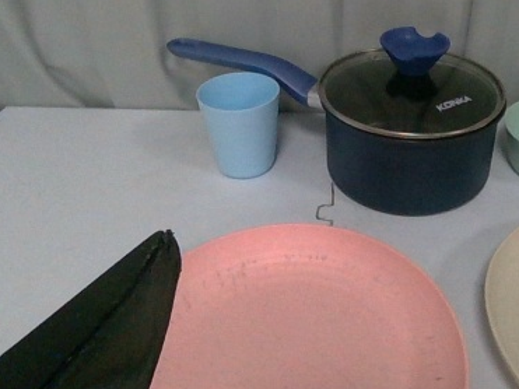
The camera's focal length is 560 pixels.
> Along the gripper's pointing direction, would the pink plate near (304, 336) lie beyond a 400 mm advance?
no
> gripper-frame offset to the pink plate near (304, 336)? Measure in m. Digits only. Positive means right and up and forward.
-0.036, -0.251, 0.179
